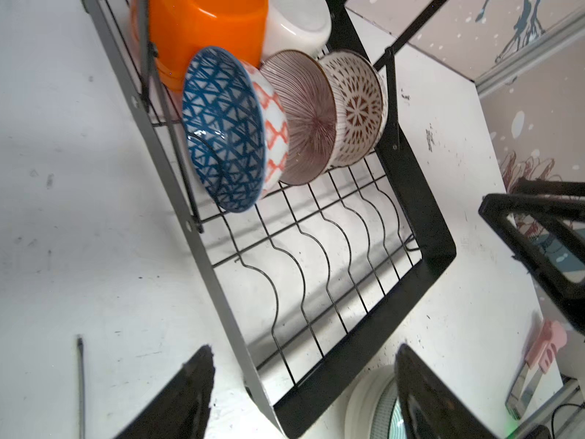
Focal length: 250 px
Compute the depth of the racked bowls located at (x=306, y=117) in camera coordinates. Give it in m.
0.263
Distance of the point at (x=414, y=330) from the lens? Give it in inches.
13.3
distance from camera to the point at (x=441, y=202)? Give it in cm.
44.6
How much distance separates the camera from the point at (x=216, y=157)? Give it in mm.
240
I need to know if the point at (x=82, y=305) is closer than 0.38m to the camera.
Yes.
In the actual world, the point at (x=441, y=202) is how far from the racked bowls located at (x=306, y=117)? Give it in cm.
32.7
